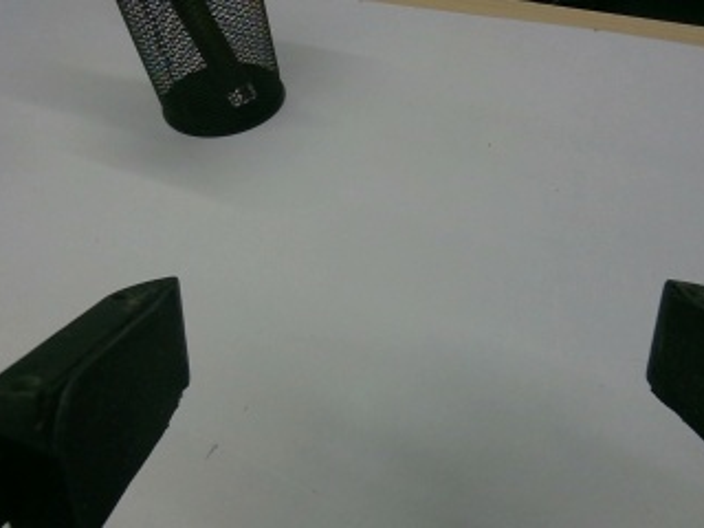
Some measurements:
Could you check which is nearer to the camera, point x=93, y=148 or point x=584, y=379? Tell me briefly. From the camera's viewpoint, the closer of point x=93, y=148 and point x=584, y=379 is point x=584, y=379.
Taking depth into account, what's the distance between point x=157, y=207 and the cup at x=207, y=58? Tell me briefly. A straight line from point x=157, y=207 to the cup at x=207, y=58 would be 89 mm long.
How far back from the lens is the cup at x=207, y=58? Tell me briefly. Relative to the camera, the cup at x=207, y=58 sits at a depth of 272 mm.
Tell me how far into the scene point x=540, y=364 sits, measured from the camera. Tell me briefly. Point x=540, y=364 has a depth from the camera of 191 mm.
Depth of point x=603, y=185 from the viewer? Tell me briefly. The depth of point x=603, y=185 is 252 mm.
